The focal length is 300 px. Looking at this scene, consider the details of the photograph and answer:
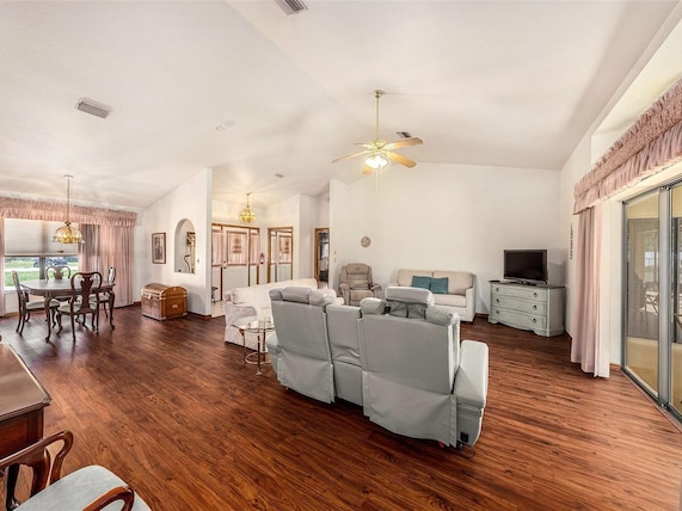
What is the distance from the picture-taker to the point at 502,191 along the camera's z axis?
20.3 feet

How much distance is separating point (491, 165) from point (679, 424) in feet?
15.7

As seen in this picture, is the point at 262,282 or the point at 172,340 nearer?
the point at 172,340

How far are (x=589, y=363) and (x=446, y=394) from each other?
2520 mm

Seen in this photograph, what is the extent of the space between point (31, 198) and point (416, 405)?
25.2ft

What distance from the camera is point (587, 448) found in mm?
2234

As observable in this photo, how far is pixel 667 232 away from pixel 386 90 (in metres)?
2.93

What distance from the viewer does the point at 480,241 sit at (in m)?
6.41

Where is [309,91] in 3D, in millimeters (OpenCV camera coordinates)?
(-395, -2021, 3692)

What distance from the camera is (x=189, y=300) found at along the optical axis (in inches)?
242

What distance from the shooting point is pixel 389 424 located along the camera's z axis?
7.43 feet

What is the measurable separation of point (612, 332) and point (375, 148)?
3.44 m

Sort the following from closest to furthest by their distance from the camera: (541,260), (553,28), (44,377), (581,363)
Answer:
1. (553,28)
2. (44,377)
3. (581,363)
4. (541,260)

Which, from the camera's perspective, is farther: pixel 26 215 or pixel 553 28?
pixel 26 215

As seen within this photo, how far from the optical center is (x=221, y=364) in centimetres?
356

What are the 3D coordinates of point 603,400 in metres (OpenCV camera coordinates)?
(2.43, 1.35, 2.94)

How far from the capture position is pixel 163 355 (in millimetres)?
3834

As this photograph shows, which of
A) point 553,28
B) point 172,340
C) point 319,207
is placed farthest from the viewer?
point 319,207

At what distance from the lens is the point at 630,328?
355 centimetres

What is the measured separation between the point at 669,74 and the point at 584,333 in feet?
8.58

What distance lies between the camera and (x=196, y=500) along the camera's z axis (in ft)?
5.37

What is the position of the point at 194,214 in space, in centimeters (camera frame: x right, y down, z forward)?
(-300, -84, 596)

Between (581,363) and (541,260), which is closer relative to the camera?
(581,363)
